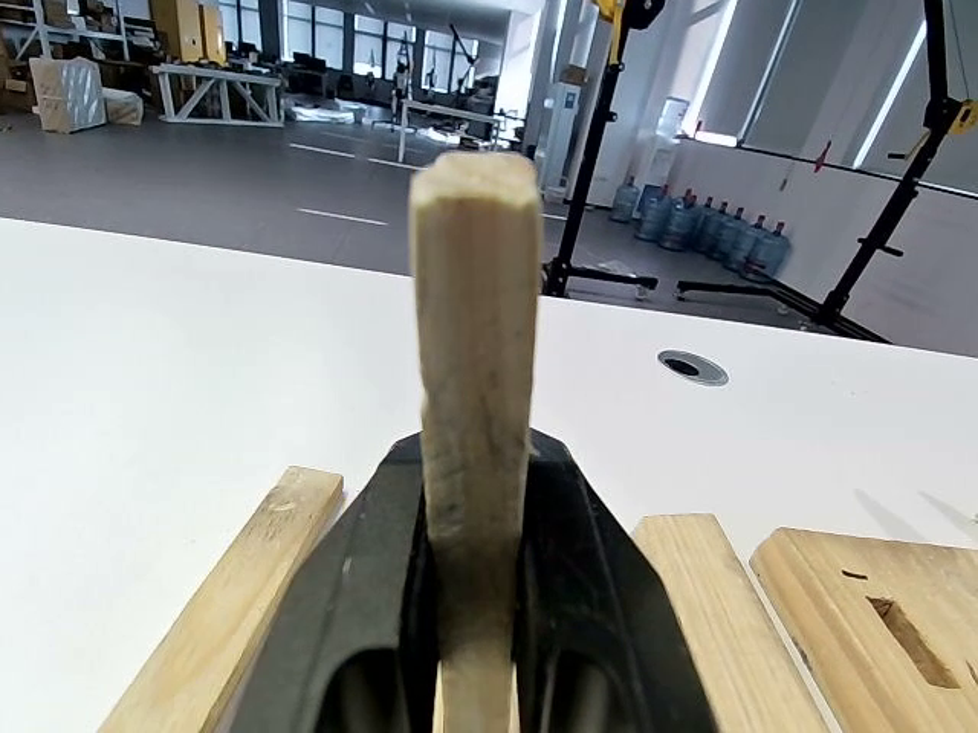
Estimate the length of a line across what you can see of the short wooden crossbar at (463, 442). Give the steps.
True size ≈ 1.4 cm
Endpoints: (420, 442), (531, 442)
Apparent size = 531 - 420 = 111 px
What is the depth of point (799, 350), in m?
0.486
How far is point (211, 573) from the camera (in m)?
0.169
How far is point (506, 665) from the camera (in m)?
0.071
